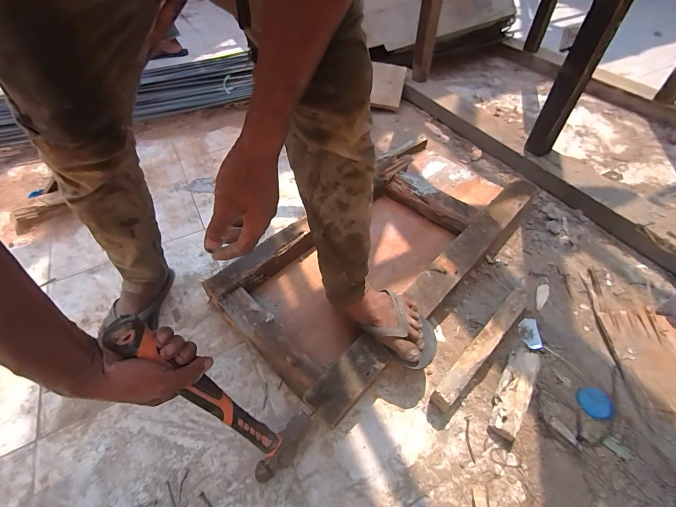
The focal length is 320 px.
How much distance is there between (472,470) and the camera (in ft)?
1.761

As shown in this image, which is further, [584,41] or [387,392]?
[584,41]

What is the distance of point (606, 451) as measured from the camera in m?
0.551

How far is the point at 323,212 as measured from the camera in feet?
1.677

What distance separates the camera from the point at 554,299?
2.433 ft

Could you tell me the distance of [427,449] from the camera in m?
0.560

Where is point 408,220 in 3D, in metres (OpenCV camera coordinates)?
(0.200, -0.093, 0.906)

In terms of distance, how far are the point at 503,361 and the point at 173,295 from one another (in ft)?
2.510

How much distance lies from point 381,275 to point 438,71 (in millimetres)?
1291

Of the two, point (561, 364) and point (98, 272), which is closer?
point (561, 364)

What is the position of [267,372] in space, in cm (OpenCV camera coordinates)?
(-14.6, 24.7, 66.5)

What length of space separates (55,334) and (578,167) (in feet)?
4.201

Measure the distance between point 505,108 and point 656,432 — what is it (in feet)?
3.980

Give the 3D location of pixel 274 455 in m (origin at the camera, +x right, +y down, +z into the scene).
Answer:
(-0.102, 0.322, 0.511)

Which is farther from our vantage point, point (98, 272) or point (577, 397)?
point (98, 272)

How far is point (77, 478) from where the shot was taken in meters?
0.539

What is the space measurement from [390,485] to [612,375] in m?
0.474

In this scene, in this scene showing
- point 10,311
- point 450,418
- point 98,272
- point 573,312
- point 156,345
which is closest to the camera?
point 10,311

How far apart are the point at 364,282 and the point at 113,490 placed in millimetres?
551

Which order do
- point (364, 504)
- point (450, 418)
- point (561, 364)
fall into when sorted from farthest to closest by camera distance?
point (561, 364)
point (450, 418)
point (364, 504)

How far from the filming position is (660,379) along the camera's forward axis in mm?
597

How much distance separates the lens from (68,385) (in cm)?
31.0

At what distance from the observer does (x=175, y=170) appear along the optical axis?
1.137 meters
